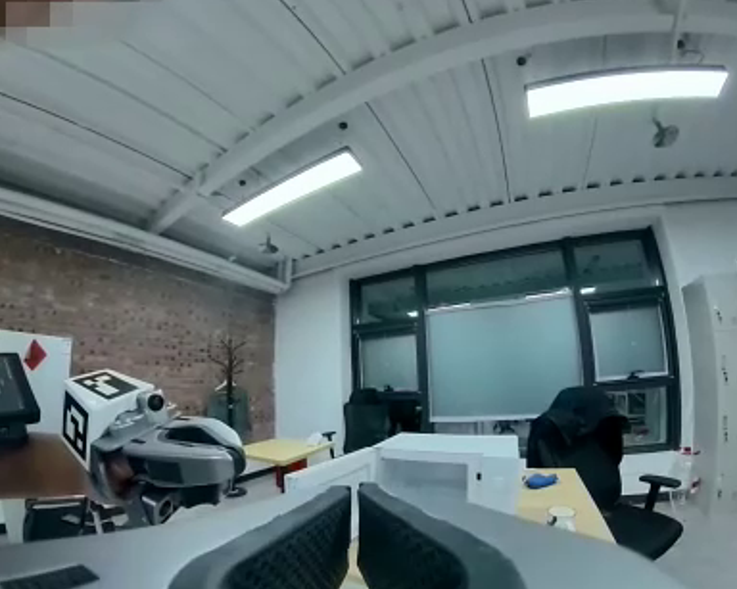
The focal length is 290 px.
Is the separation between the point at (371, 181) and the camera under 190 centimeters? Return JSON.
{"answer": false}
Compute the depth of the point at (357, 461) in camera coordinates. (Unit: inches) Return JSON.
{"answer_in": 30.0}
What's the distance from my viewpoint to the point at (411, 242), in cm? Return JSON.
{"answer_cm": 327.7}
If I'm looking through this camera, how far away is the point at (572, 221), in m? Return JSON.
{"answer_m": 2.553}
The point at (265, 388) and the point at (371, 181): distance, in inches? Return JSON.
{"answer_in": 113.4}
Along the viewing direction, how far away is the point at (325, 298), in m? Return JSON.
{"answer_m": 3.785}
